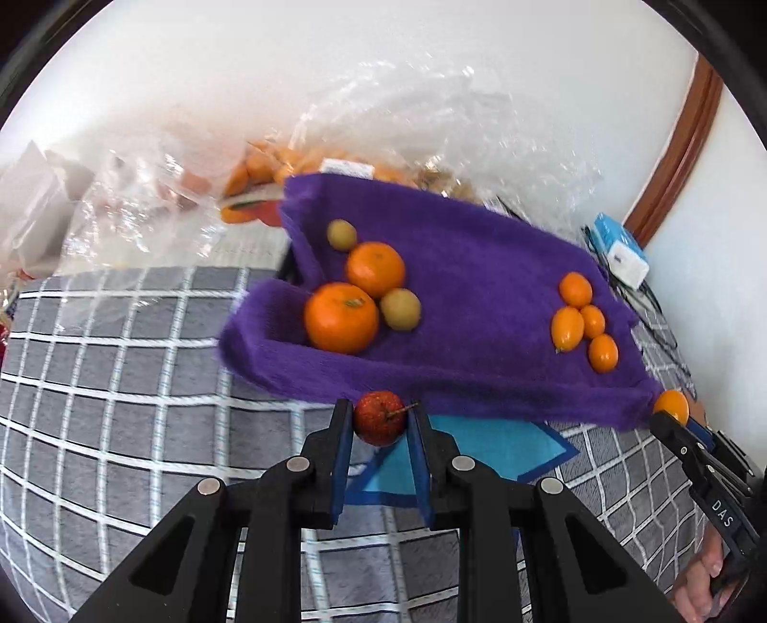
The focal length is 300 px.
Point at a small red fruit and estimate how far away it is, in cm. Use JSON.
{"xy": [379, 418], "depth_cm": 11.6}
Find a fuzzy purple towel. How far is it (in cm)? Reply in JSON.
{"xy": [479, 287], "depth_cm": 24.6}
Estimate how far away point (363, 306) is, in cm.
16.1
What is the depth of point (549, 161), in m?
0.296
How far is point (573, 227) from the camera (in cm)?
37.1
